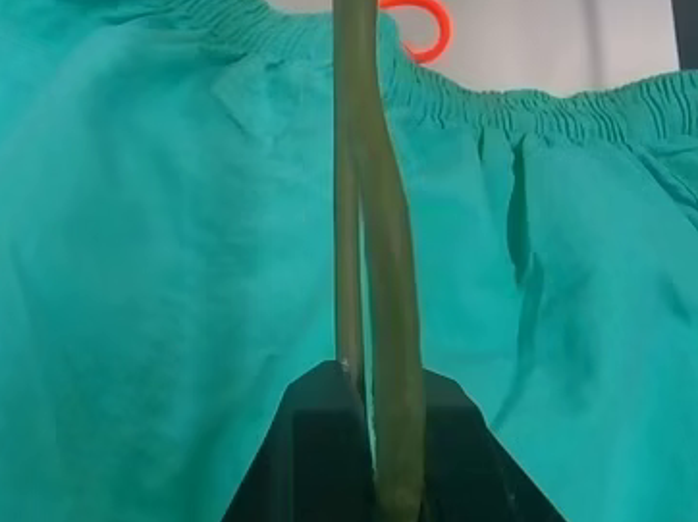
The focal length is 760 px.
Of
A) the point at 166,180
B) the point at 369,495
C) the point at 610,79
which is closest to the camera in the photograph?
the point at 369,495

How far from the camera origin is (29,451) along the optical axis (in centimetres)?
15.8

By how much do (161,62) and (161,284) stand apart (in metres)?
0.079

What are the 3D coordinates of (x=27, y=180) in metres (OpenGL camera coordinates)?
(-0.081, 0.020, -0.189)

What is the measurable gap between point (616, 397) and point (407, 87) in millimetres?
116

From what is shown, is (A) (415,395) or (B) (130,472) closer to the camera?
(A) (415,395)

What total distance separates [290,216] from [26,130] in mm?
73

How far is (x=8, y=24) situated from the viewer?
0.752 feet

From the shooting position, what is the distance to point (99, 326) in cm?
17.5

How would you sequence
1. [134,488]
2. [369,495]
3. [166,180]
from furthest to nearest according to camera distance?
[166,180]
[134,488]
[369,495]

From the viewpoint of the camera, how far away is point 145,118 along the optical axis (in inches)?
8.39

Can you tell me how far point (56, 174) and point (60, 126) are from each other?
16 mm

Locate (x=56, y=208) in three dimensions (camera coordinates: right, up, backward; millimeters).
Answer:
(-73, 13, -188)

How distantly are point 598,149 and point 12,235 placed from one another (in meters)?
0.179

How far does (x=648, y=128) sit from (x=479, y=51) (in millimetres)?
84

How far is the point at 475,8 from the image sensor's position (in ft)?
1.097

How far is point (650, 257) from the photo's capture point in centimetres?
22.4

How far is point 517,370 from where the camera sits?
7.89 inches

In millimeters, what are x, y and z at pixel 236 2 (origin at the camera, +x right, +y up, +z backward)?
(-37, 84, -254)

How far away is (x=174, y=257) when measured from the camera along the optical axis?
0.190 meters

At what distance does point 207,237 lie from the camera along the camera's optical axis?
195 millimetres

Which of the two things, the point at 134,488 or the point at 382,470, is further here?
the point at 134,488

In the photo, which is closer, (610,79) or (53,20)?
(53,20)
